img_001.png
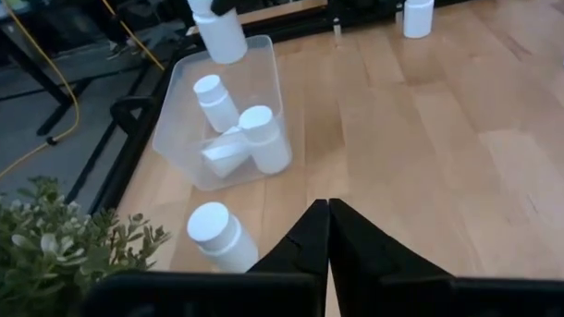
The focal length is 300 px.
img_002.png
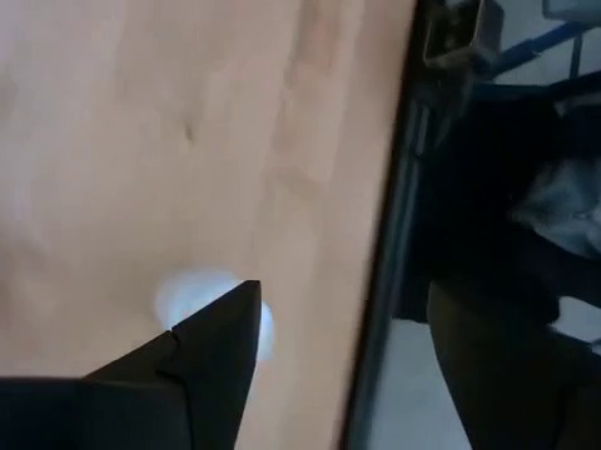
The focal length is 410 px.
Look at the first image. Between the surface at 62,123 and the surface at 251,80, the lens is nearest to the surface at 251,80.
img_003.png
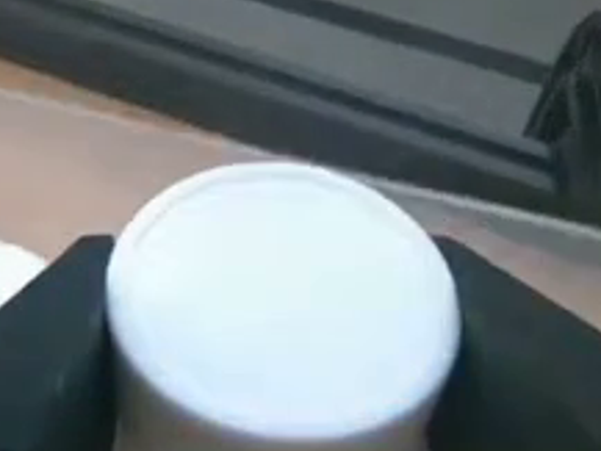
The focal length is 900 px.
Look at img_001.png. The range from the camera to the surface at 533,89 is 33 cm.
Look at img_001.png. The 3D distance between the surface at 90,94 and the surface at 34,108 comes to 55 cm.
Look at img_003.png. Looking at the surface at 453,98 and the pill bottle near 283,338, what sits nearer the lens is the pill bottle near 283,338.
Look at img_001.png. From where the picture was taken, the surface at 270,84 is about 47 cm away.
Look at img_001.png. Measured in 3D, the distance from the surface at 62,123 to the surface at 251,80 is 252 cm.
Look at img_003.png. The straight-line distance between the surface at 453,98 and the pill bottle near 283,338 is 163 cm.
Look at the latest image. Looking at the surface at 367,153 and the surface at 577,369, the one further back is the surface at 367,153.
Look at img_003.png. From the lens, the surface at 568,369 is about 8 cm away.
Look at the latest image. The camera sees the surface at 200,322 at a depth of 9 cm.
